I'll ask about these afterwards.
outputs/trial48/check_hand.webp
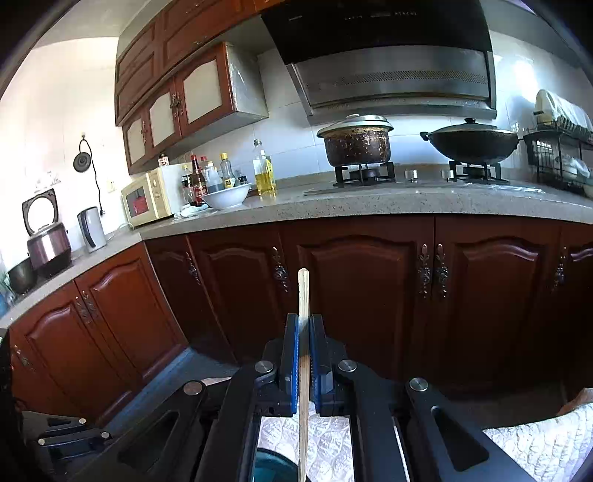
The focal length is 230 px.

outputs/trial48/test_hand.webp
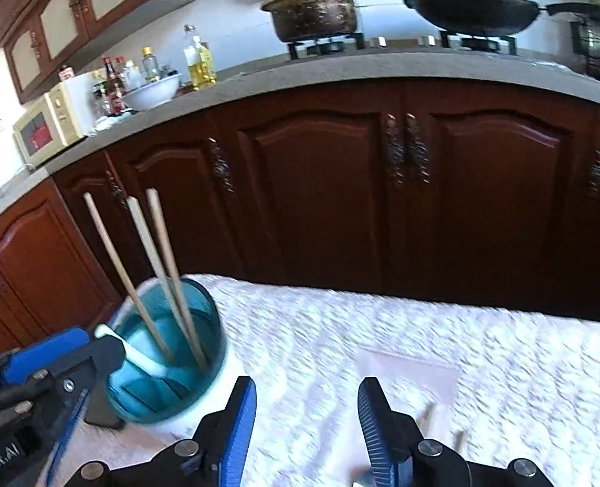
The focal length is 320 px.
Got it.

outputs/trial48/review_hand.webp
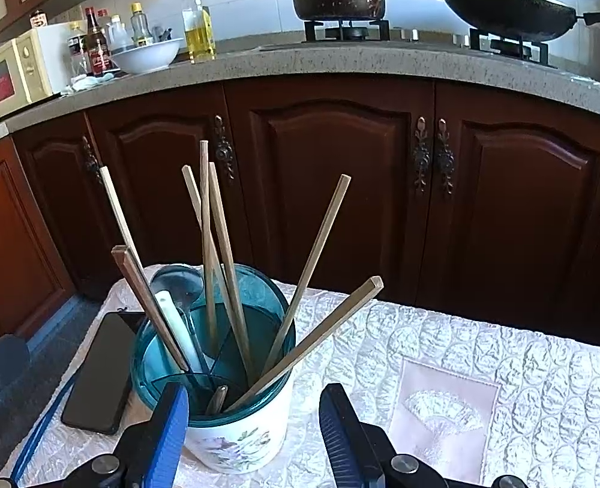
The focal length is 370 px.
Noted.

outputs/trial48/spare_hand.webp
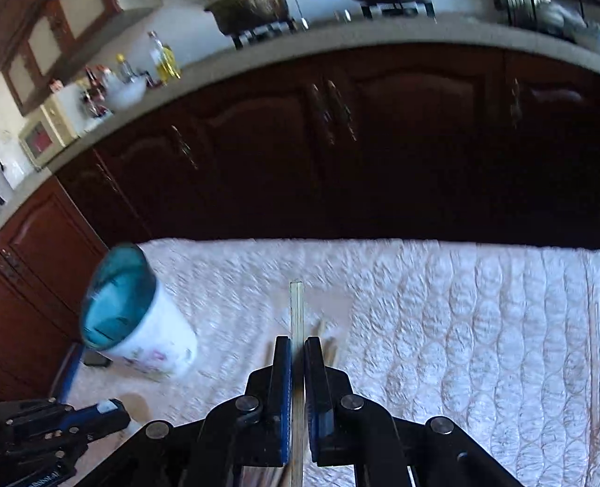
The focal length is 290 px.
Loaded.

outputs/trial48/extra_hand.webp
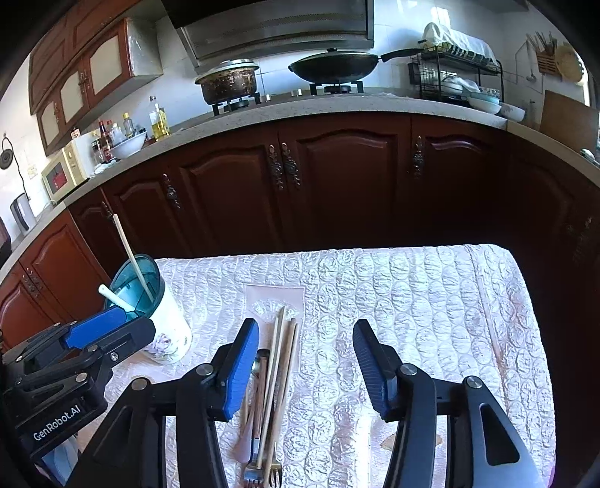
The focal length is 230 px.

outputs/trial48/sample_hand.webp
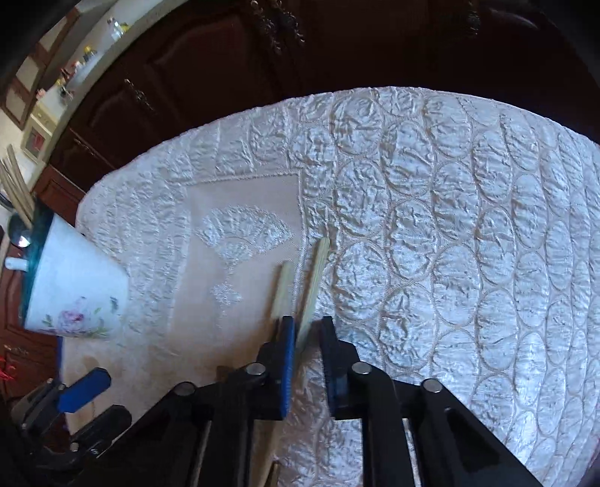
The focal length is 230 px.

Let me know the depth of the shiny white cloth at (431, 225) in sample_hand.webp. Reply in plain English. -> It's 11.1 cm away.
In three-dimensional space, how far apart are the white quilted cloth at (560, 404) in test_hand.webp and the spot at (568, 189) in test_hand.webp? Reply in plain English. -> They're about 49.9 cm apart.
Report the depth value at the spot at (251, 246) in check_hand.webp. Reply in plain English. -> It's about 66.4 cm away.
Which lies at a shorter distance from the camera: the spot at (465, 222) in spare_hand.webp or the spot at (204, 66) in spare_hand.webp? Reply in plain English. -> That's the spot at (204, 66) in spare_hand.webp.
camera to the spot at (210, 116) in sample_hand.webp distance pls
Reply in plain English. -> About 50.0 cm from the camera.
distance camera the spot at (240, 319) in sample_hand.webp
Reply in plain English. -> Looks like 13.5 cm.
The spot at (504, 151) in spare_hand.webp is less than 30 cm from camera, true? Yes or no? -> No
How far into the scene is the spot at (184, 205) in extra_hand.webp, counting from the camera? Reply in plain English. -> About 74.0 cm from the camera.
